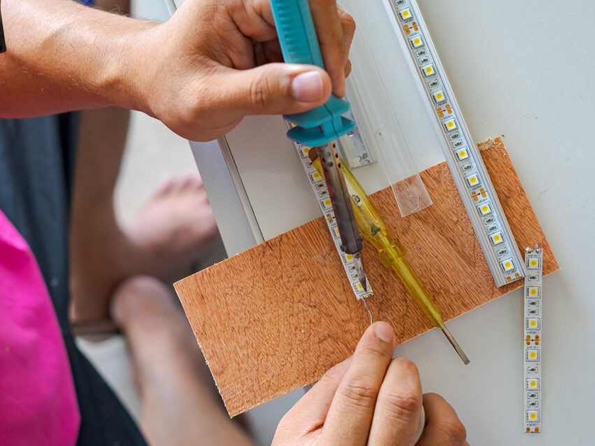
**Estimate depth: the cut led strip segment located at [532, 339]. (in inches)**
The cut led strip segment located at [532, 339] sits about 14 in away.

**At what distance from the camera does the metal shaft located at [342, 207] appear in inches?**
It's roughly 14 in from the lens.

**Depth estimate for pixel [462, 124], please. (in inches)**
It's about 15 in away.

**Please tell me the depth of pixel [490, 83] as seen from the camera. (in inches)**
Depth: 15 in.

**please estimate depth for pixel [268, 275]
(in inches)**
About 14 in.

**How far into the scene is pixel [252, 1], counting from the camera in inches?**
Roughly 12 in.

